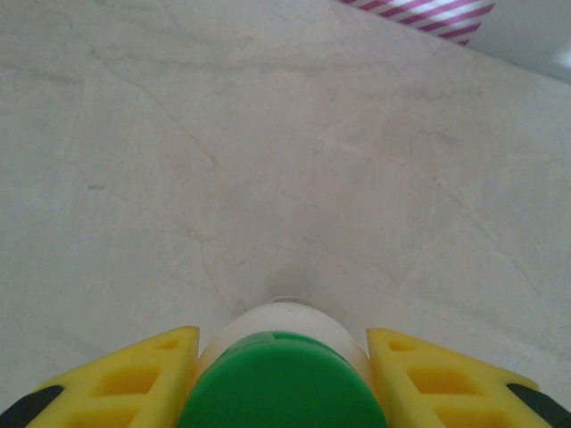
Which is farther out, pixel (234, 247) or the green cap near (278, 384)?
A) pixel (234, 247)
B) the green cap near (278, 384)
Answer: A) pixel (234, 247)
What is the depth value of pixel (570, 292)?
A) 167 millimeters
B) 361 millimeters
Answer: A) 167 millimeters
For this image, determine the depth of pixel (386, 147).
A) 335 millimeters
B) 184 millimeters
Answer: B) 184 millimeters
